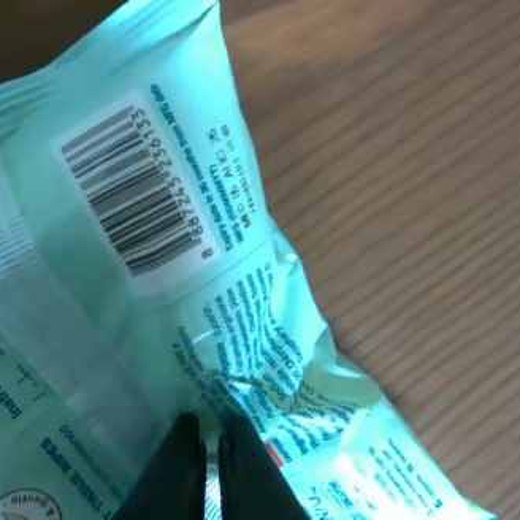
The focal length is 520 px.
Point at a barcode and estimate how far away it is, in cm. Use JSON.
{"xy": [118, 159], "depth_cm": 9.4}
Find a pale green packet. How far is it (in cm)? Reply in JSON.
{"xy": [59, 298], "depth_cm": 9.6}
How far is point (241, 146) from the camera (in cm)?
10.0
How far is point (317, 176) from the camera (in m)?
0.114
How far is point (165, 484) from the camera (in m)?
0.067
